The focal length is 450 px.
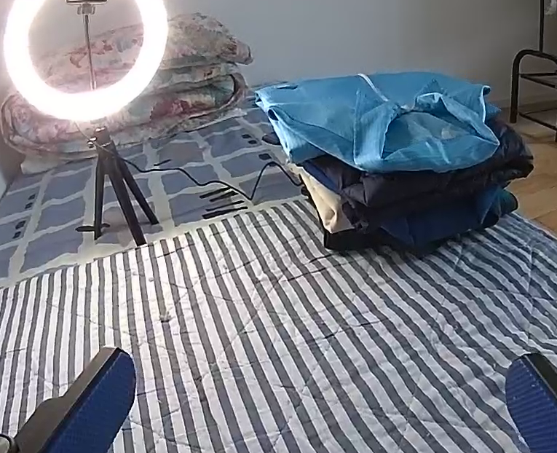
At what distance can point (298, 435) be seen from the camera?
38.2cm

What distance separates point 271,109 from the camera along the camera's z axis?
0.585 metres

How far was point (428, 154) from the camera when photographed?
1.528 ft

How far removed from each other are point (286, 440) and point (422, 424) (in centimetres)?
12.5

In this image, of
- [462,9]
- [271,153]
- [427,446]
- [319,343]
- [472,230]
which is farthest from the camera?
[462,9]

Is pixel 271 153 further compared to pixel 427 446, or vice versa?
pixel 271 153

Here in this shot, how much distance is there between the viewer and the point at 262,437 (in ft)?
1.262

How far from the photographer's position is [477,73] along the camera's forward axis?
202.6cm

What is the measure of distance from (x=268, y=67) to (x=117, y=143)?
2.578ft

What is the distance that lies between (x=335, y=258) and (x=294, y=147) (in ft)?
0.532

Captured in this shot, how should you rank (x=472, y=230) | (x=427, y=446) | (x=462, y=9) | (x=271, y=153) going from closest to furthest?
(x=427, y=446)
(x=472, y=230)
(x=271, y=153)
(x=462, y=9)

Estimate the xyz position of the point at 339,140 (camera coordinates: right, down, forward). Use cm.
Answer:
(7.4, -10.6, 54.3)

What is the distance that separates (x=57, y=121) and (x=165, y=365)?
2.983 ft

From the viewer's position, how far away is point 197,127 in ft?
4.186

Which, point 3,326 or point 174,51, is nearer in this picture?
point 3,326

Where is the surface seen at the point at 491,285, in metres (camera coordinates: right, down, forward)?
(0.260, 0.072, 0.507)

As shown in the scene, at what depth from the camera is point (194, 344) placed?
50.7 centimetres

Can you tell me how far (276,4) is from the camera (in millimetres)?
1634

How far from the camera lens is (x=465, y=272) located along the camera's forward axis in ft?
1.772

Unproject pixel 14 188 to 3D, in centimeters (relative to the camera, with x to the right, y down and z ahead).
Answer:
(-76.5, -11.0, 113.5)

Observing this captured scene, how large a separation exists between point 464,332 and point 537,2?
228.4cm

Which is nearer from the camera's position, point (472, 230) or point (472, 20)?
point (472, 230)

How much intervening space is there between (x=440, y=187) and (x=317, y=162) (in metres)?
0.163
